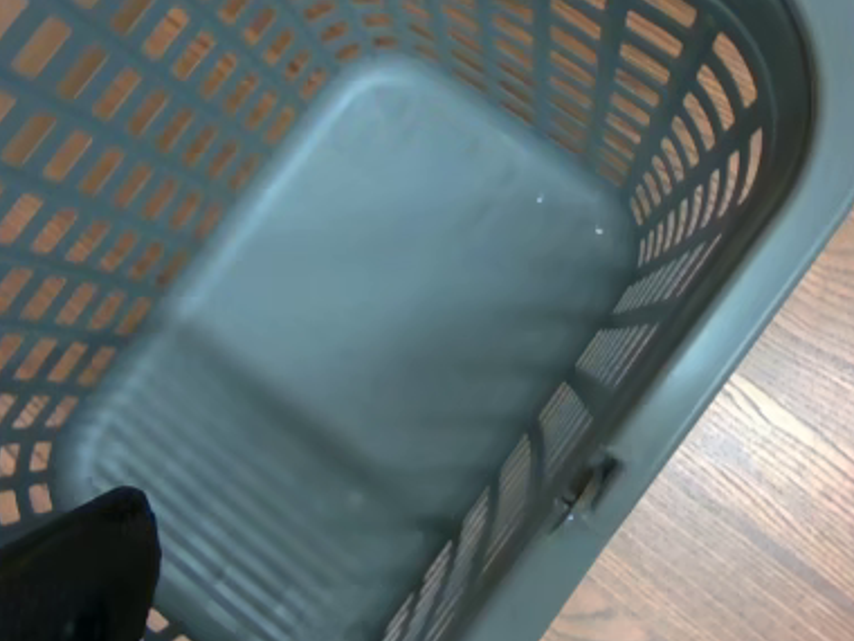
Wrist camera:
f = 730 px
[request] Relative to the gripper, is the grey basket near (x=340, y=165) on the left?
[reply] Yep
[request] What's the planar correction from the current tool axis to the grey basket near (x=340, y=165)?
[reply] Left 4.8 inches, then down 2.9 inches
